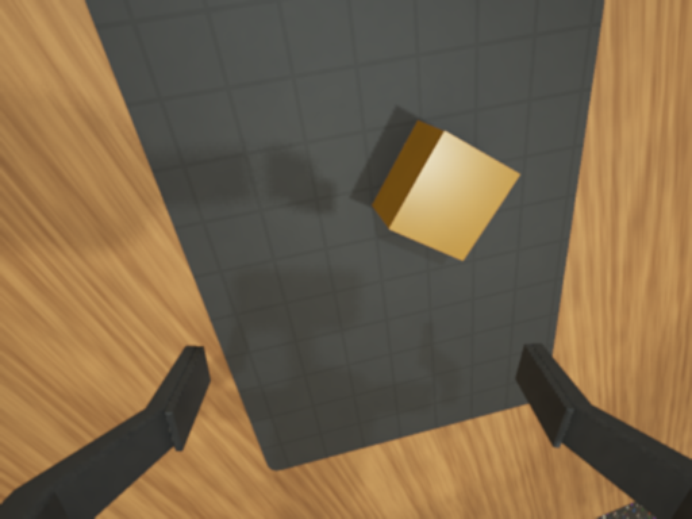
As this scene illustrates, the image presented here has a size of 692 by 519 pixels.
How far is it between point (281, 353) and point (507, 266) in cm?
17.1

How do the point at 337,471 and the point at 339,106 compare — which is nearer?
the point at 339,106

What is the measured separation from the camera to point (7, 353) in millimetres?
239

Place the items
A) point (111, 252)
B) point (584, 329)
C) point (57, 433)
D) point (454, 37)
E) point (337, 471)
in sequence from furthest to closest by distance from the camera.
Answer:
1. point (337, 471)
2. point (584, 329)
3. point (57, 433)
4. point (111, 252)
5. point (454, 37)

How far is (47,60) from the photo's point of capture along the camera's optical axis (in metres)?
0.18

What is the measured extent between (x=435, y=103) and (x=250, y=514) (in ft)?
1.22

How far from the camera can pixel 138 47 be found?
0.588 feet

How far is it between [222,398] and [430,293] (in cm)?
16.9

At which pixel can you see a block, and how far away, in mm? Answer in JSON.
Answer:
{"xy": [442, 191], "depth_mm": 200}

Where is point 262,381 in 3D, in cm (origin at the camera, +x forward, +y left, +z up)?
(28.3, 6.0, -8.9)

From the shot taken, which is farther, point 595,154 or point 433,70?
point 595,154

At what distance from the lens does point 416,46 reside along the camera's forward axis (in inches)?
7.91

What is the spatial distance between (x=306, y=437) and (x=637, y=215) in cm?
30.2

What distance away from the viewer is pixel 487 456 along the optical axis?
38.2 centimetres

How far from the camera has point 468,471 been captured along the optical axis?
1.271 ft

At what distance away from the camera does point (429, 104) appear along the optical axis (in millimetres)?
215

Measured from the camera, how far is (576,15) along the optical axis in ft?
0.68

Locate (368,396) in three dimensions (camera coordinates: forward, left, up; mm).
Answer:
(310, -18, -109)
